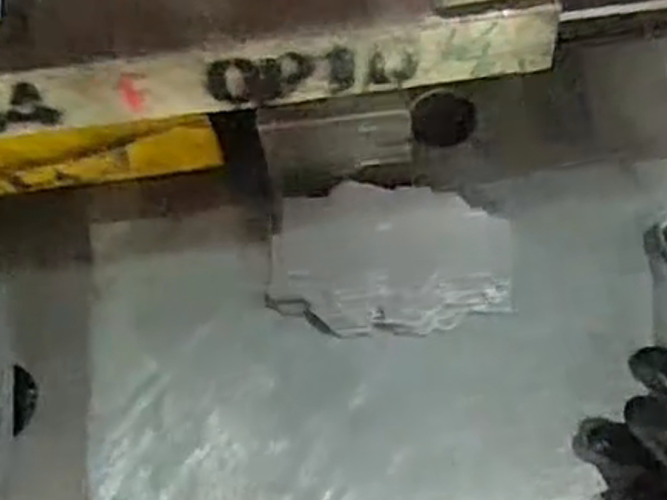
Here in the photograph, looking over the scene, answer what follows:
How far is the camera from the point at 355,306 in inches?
19.88

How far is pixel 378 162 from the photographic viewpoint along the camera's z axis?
0.53m

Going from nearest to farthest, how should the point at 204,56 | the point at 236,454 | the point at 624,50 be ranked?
the point at 204,56 < the point at 236,454 < the point at 624,50

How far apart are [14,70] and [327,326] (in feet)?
0.63

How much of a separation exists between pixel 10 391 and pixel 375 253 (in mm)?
203

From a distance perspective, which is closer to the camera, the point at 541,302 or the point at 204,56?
the point at 204,56

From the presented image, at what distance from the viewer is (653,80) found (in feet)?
1.91

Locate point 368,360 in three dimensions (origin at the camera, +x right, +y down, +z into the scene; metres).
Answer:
(0.018, 0.057, 0.508)

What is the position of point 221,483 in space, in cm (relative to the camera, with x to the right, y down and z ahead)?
(-5.5, 11.6, 49.5)

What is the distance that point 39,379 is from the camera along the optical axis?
538mm

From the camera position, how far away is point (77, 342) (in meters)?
0.55

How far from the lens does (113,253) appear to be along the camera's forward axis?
55.1 centimetres

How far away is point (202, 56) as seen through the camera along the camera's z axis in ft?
1.50

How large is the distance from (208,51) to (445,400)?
206 millimetres

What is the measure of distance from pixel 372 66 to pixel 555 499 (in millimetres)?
226

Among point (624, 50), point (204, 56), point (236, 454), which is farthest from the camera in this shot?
point (624, 50)

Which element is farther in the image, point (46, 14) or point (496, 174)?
point (496, 174)

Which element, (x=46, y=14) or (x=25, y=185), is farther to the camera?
(x=25, y=185)

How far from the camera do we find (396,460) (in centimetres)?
49.2

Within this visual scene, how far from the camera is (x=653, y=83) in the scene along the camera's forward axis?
581 mm

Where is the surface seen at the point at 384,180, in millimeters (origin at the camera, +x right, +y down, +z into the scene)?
(27, -37, 534)

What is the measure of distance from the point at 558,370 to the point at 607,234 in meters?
0.08

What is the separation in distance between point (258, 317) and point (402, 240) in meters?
0.09
